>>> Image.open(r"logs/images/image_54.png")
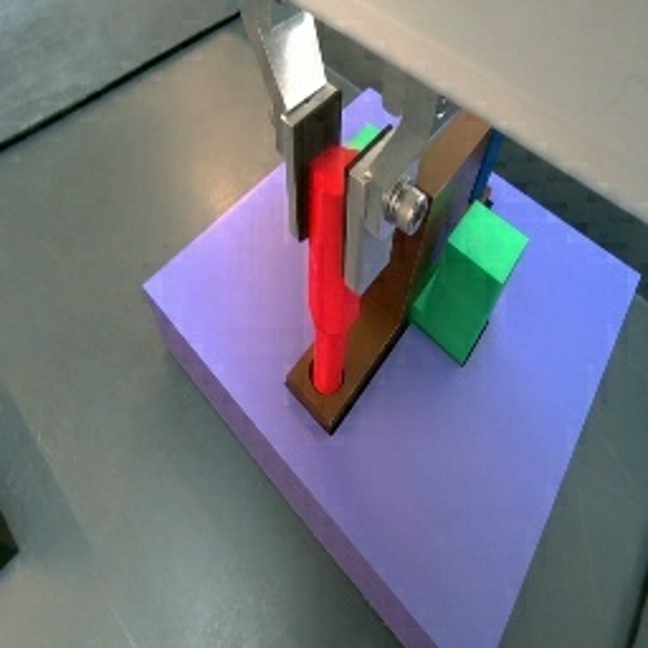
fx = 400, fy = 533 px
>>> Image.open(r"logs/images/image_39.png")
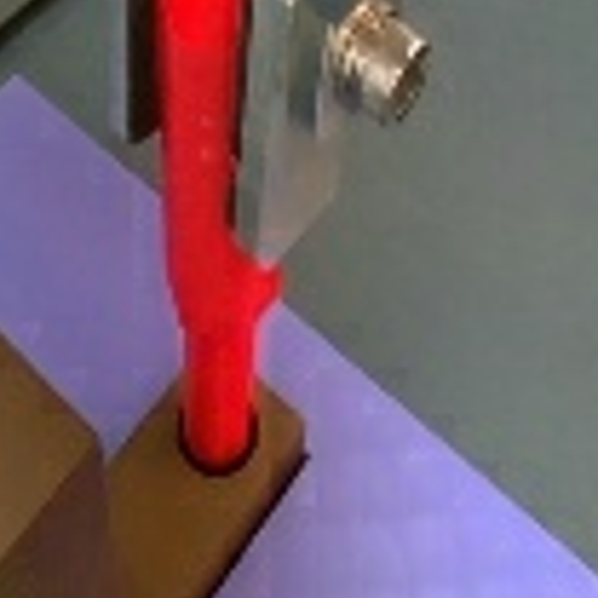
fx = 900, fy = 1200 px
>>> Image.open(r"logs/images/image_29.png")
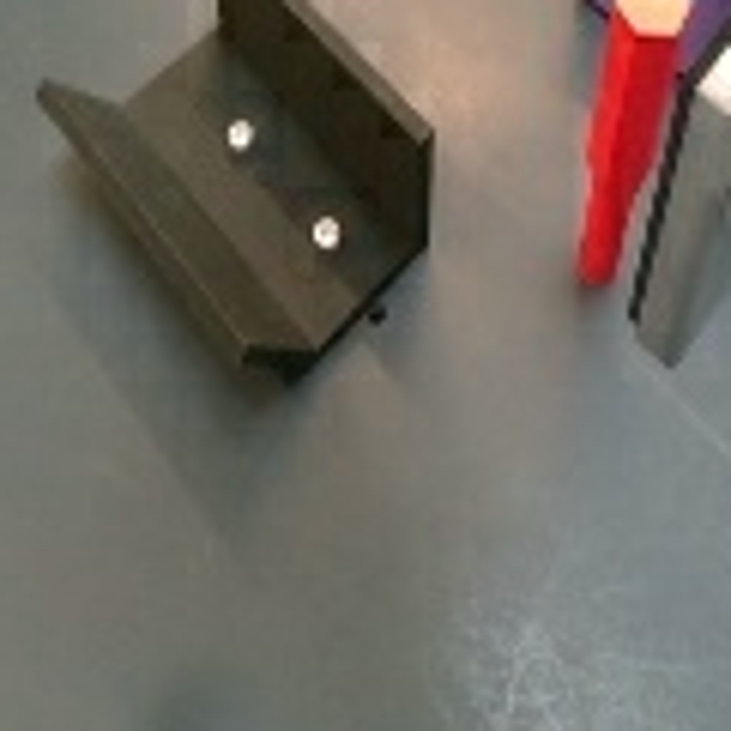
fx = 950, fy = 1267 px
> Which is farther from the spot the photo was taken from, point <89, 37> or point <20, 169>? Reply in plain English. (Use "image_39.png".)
I think point <89, 37>.
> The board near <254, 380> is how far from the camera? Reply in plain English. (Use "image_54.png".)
The camera is 21.3 cm from the board near <254, 380>.
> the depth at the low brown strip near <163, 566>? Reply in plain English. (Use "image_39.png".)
19.1 cm, roughly.
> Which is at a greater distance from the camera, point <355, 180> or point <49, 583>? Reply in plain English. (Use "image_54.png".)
That's point <49, 583>.
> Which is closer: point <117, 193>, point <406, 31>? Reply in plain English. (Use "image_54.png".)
Going with point <406, 31>.
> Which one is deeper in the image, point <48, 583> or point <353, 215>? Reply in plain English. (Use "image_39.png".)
Looks like point <353, 215>.
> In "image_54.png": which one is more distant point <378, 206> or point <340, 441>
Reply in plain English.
I'd go with point <340, 441>.
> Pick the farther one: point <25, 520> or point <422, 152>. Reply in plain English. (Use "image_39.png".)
Point <422, 152>, by depth.
